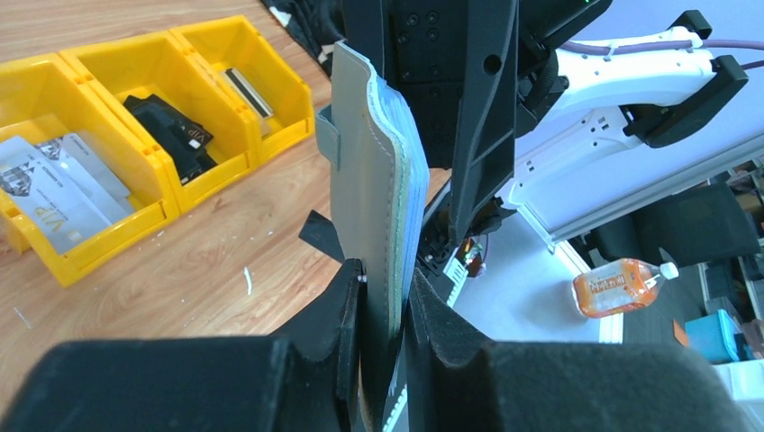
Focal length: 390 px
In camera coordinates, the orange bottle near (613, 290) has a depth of 0.81 meters.
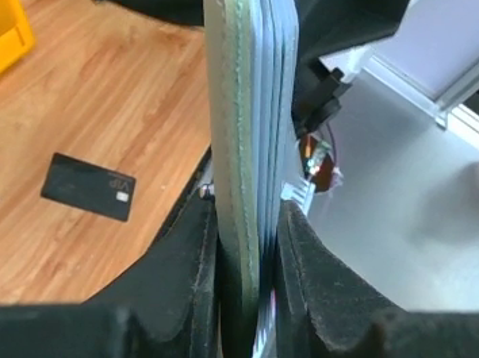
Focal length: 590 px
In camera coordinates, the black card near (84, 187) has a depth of 0.57 meters.
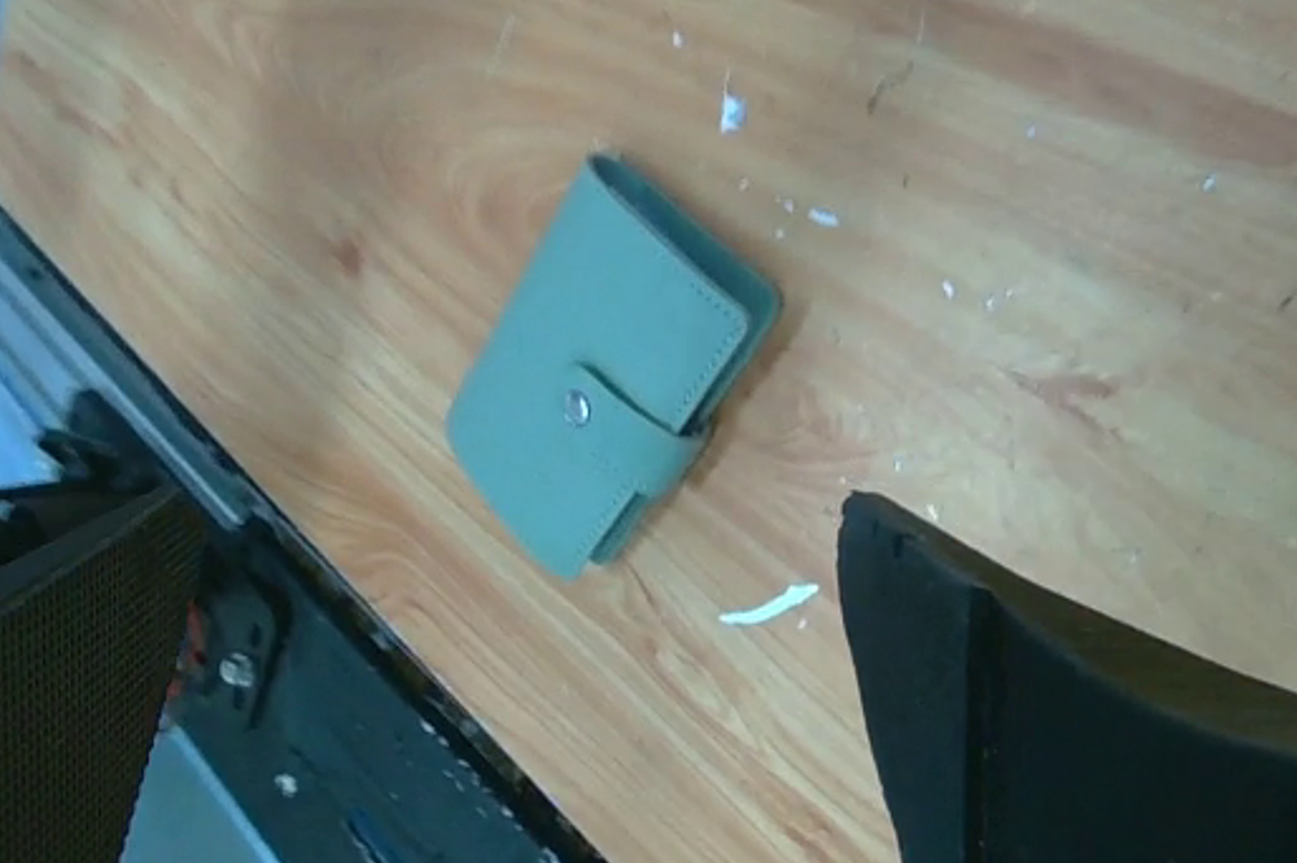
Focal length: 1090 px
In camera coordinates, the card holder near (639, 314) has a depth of 0.30 meters.
